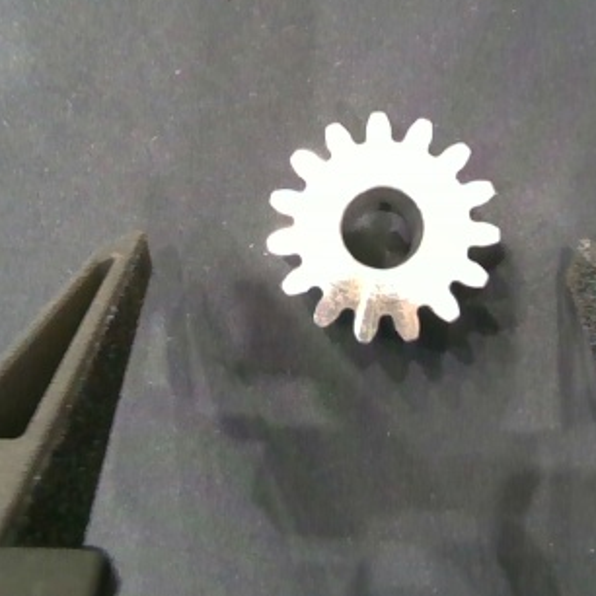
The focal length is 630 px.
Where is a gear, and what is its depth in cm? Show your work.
Location: (382, 170)
Endpoints: (294, 221), (496, 238)
Span in the image = sqrt((496 - 294)^2 + (238 - 221)^2) = 203 px
Physical span ≈ 3.8 cm
Depth = focal length * physical span / span in the image = 630 * 3.8 / 203 = 11.8 cm
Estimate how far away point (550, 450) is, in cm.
14.4
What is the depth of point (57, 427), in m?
0.078
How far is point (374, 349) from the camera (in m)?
0.145
